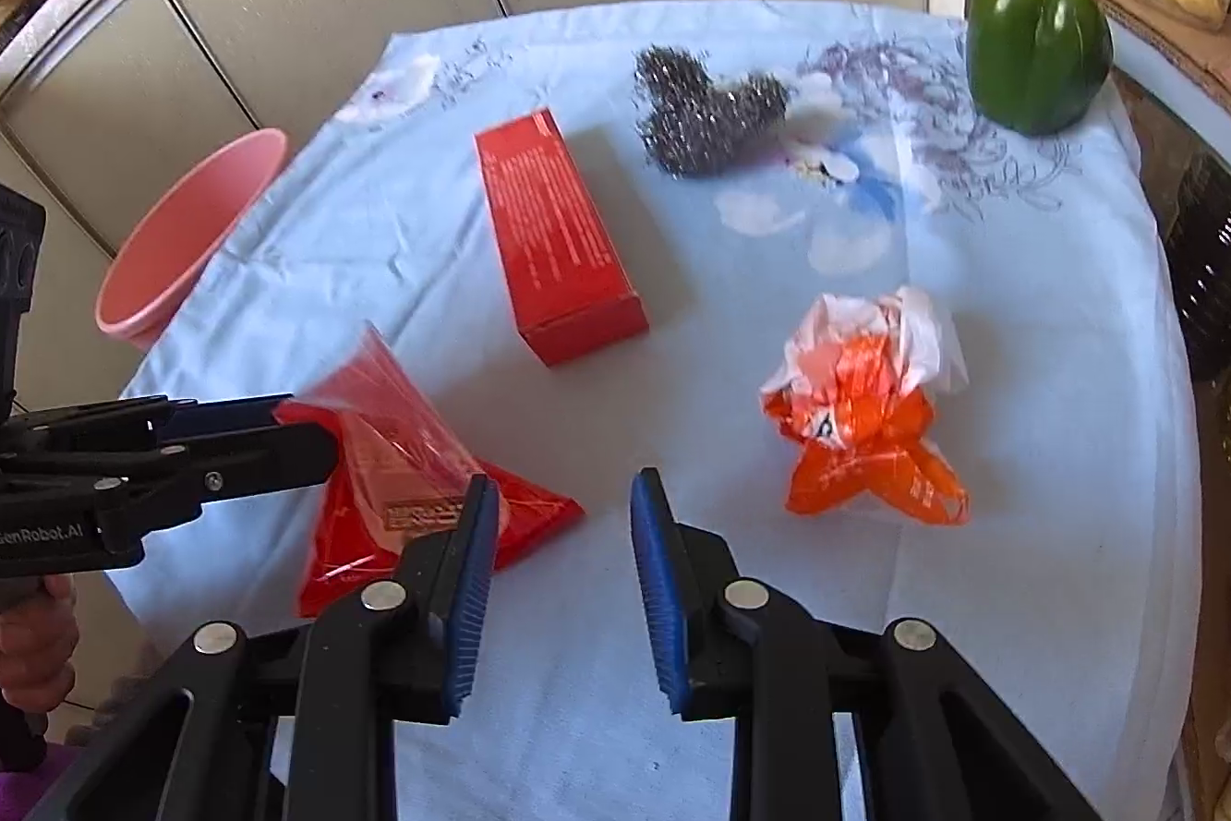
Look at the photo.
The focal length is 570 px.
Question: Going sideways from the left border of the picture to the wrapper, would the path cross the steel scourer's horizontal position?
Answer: No

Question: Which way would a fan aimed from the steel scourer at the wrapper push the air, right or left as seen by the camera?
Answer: Left

